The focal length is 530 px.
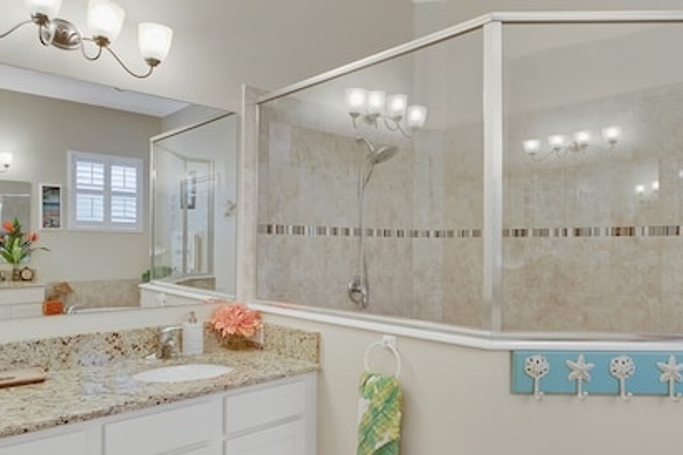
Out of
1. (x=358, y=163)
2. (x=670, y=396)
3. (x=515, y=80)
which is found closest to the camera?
(x=670, y=396)

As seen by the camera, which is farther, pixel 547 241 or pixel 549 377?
pixel 547 241

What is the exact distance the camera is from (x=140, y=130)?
2220 mm

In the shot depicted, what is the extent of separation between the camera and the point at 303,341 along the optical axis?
221 centimetres

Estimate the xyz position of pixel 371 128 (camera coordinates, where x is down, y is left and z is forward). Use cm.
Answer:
(-55, -16, 301)

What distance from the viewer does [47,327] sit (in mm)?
1928

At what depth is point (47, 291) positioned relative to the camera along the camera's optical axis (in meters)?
1.94

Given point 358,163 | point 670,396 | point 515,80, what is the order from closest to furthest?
point 670,396, point 515,80, point 358,163

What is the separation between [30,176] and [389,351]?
1503 mm

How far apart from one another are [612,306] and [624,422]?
3.07ft

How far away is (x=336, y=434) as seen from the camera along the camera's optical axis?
209cm

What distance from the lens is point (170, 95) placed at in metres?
2.31

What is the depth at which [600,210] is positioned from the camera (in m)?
2.80

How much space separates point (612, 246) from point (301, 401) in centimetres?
172

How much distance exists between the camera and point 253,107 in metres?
2.63

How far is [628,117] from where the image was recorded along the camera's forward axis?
2.75m

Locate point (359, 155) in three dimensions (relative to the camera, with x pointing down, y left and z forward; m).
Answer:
(-0.40, -0.09, 3.00)

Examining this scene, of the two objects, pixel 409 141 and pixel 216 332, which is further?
pixel 409 141

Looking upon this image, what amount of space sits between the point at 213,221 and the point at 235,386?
947 millimetres

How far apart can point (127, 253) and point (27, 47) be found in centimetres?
87

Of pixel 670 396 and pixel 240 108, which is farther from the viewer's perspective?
pixel 240 108

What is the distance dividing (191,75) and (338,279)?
1250 mm

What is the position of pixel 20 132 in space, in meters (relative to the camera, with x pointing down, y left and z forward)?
(-0.36, 1.22, 1.92)
